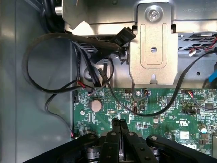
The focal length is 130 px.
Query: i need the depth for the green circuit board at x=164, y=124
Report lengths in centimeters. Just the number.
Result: 21.8
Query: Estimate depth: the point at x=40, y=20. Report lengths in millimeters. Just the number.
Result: 145
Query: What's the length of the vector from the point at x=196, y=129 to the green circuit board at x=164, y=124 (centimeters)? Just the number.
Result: 5.0
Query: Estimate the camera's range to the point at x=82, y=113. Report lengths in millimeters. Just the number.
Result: 232
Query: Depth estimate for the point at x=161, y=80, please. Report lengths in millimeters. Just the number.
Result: 138
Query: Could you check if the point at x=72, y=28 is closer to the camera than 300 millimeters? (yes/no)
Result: Yes
